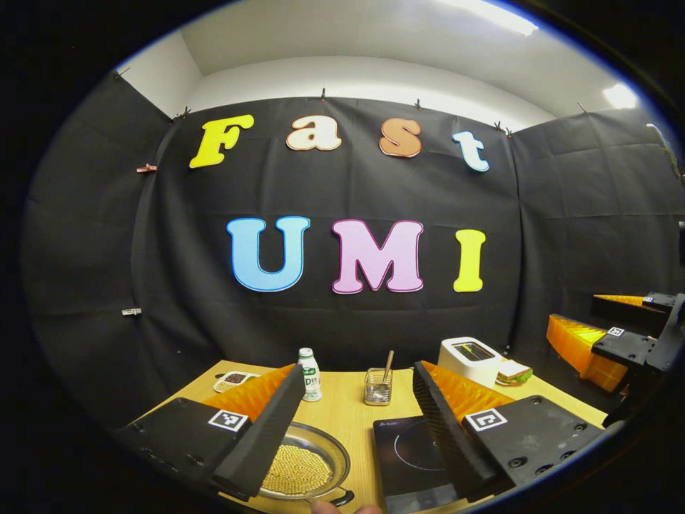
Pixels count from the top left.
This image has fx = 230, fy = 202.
Please determine how far apart the spot at pixel (531, 210) and the spot at pixel (362, 148) are.
(A) 3.001 m
(B) 0.867 m
(C) 1.984 m
(D) 1.312 m
B
Please determine how far apart the spot at pixel (203, 301) and the spot at pixel (367, 233) are.
(A) 1.416 m
(B) 0.729 m
B
Please determine how far apart the spot at pixel (210, 395) and the spot at pixel (465, 293) are.
(A) 1.030 m
(B) 1.921 m
A
Which is closer to where the photo was taken from, the spot at pixel (210, 395) or the spot at pixel (203, 301)?
(A) the spot at pixel (210, 395)
(B) the spot at pixel (203, 301)
A
Along the viewing direction, how far away is the spot at pixel (465, 293)?
(A) 0.408 m
(B) 0.832 m
B
Does the gap between the lens and the spot at pixel (462, 112) exceed 0.6 m?
(A) Yes
(B) No
A
Give the depth of the spot at pixel (367, 233) relative to the camera.
(A) 0.854 m
(B) 0.605 m
A
Depth of the spot at pixel (531, 210) from the viewer?
(A) 1.346 m
(B) 0.790 m
B
